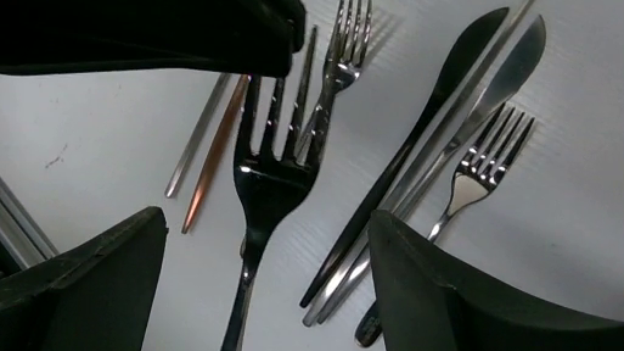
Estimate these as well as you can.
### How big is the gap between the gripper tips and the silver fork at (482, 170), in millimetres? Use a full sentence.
The gap between the jaw tips and the silver fork at (482, 170) is about 158 millimetres.

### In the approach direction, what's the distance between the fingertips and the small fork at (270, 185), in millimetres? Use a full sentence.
Looking down the gripper's axis, the fingertips are behind the small fork at (270, 185) by 5 millimetres.

